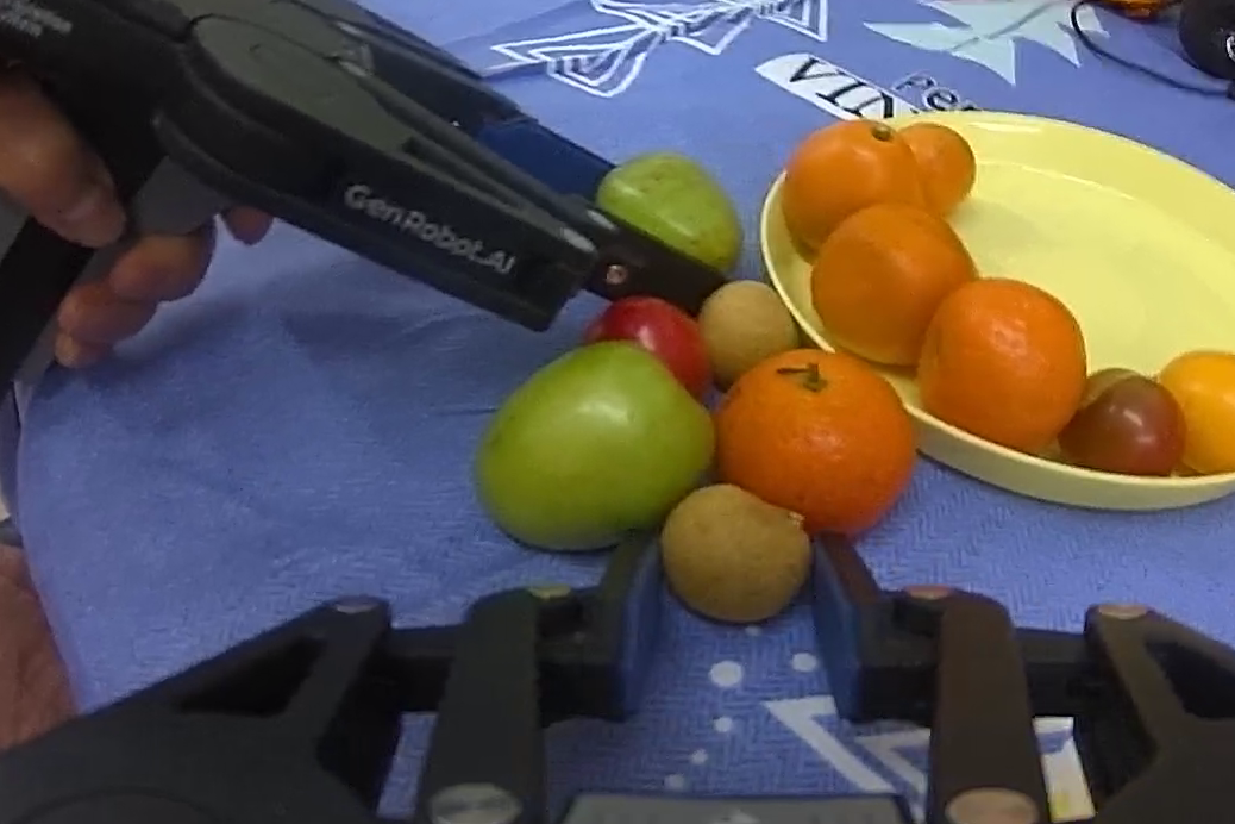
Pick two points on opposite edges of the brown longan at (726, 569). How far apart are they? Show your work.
Physical size ≈ 2.4 cm
Opposite edges: (703, 617), (762, 499)
Size in pixels = √((762 - 703)² + (617 - 499)²) = 132 px
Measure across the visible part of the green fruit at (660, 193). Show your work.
Physical size ≈ 3.8 cm
Opposite edges: (614, 169), (742, 237)
Size in pixels = √((742 - 614)² + (237 - 169)²) = 145 px
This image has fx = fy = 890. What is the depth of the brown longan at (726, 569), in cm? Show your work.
Depth = focal length × physical size / size in pixels = 890 × 2.4 / 132 = 16.2 cm
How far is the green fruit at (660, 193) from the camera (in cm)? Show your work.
Depth = focal length × physical size / size in pixels = 890 × 3.8 / 145 = 23.3 cm
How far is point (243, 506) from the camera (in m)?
0.18
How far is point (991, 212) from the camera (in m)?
0.29
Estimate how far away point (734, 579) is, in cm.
15.2
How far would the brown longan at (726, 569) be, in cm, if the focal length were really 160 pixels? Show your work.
Depth = focal length × physical size / size in pixels = 160 × 2.4 / 132 = 2.9 cm
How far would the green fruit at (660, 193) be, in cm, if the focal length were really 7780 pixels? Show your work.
Depth = focal length × physical size / size in pixels = 7780 × 3.8 / 145 = 203.9 cm
